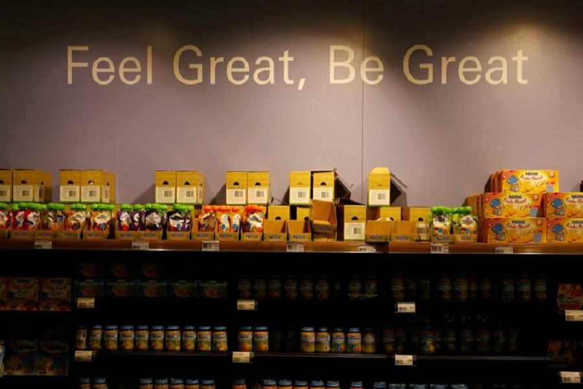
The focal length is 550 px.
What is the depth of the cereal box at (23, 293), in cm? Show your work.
Opposite edges: (23, 277), (23, 310)
True size ≈ 22.8 cm
Size in pixels = 310 - 277 = 33 px
Distance = focal length × true size / size in pixels = 550 × 22.8 / 33 = 380.0 cm
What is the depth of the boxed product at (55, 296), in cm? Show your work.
Opposite edges: (56, 277), (56, 311)
True size ≈ 23.1 cm
Size in pixels = 311 - 277 = 34 px
Distance = focal length × true size / size in pixels = 550 × 23.1 / 34 = 373.7 cm
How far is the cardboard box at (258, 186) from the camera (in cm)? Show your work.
Opposite edges: (258, 171), (258, 204)
True size ≈ 22.8 cm
Size in pixels = 204 - 171 = 33 px
Distance = focal length × true size / size in pixels = 550 × 22.8 / 33 = 380.0 cm
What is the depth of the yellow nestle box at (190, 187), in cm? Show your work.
Opposite edges: (190, 170), (190, 204)
True size ≈ 22.8 cm
Size in pixels = 204 - 170 = 34 px
Distance = focal length × true size / size in pixels = 550 × 22.8 / 34 = 368.8 cm
